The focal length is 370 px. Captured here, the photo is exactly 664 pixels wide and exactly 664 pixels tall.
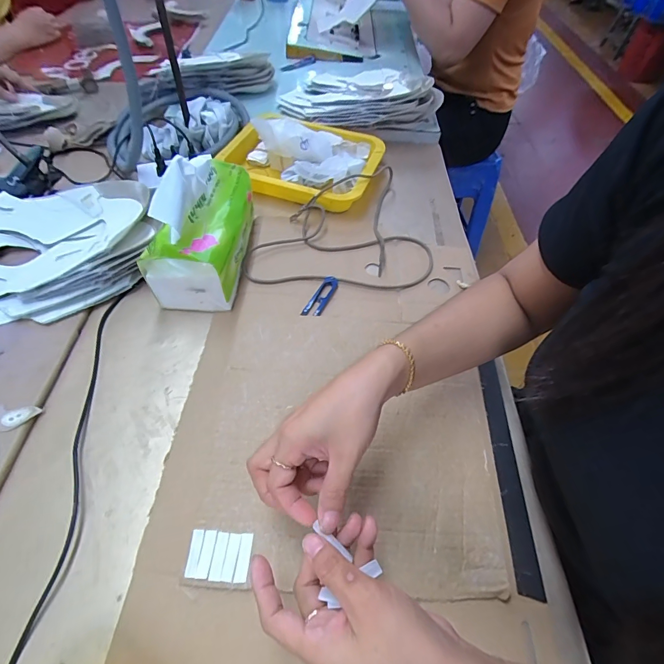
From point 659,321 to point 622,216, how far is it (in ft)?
0.27

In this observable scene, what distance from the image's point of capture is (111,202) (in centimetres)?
54.1

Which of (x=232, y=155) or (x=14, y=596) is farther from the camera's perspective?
(x=232, y=155)

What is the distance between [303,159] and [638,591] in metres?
0.61

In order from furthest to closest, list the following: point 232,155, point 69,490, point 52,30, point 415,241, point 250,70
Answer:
point 52,30 > point 250,70 > point 232,155 > point 415,241 > point 69,490

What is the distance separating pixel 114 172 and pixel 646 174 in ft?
2.38

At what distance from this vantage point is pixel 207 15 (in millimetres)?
1078

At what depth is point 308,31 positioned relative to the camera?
0.94 m

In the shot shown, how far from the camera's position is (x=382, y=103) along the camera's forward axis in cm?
68.2

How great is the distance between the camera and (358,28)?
0.94 metres

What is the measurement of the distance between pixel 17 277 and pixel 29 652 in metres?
0.41

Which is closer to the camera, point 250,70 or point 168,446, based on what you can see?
point 168,446

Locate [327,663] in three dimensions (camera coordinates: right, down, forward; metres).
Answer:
(-0.003, 0.187, 0.209)

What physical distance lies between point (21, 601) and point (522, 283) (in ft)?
1.68

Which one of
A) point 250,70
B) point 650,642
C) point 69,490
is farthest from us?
point 250,70

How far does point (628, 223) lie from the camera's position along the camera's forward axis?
22.4cm

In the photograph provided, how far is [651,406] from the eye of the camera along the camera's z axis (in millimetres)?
193

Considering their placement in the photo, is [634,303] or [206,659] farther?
[206,659]

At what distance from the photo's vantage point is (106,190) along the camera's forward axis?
0.54m

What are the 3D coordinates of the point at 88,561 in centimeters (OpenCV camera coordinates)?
(-21.2, 20.0, 32.3)

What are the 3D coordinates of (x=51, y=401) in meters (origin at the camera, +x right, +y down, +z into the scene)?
(-0.308, 0.076, 0.406)

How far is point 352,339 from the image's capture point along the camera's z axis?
1.496 feet

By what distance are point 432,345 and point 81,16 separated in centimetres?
145.2
